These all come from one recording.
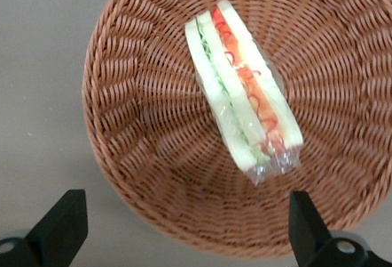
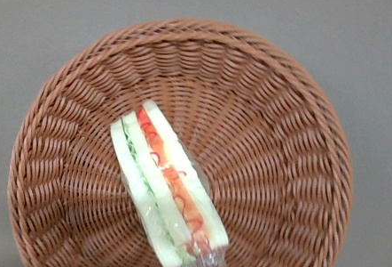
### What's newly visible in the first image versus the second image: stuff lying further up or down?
down

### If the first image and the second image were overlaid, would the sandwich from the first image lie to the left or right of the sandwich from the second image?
right

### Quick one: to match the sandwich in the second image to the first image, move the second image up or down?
up

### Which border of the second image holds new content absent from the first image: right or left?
right

